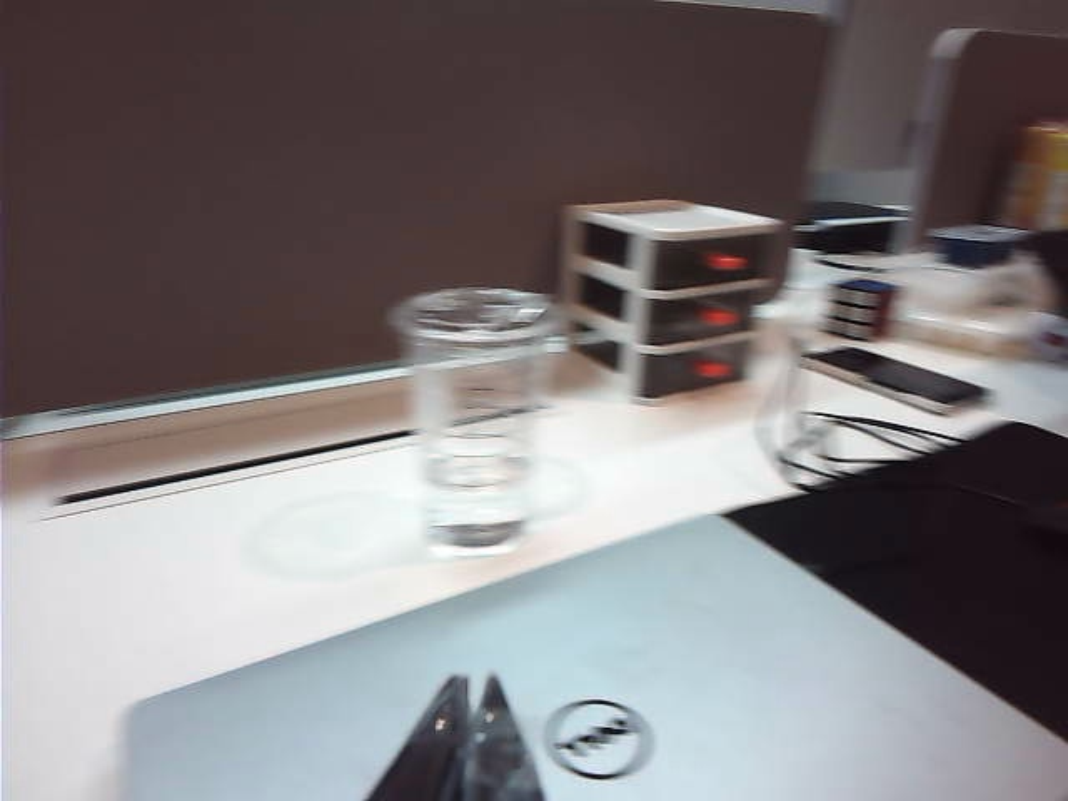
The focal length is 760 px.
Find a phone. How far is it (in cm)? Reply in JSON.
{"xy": [921, 387], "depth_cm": 70.4}
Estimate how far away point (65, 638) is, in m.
0.379
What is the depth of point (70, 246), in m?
0.563
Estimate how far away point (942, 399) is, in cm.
67.7
